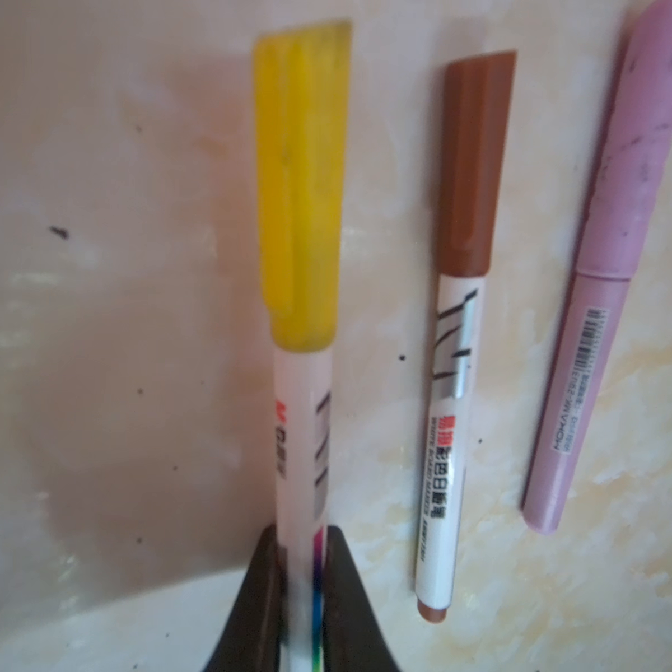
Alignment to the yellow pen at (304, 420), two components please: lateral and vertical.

Right by 0 cm and up by 5 cm

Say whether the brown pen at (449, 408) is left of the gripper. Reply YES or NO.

NO

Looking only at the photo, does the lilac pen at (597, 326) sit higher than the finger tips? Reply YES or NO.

YES

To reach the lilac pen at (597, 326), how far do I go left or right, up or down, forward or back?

Right by 8 cm, up by 4 cm and forward by 3 cm

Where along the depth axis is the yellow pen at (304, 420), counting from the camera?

Roughly 6 cm

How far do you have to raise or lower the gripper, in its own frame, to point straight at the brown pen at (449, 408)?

Up by 3 cm

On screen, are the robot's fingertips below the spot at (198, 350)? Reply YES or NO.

YES

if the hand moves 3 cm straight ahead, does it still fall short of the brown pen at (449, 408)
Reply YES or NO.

NO

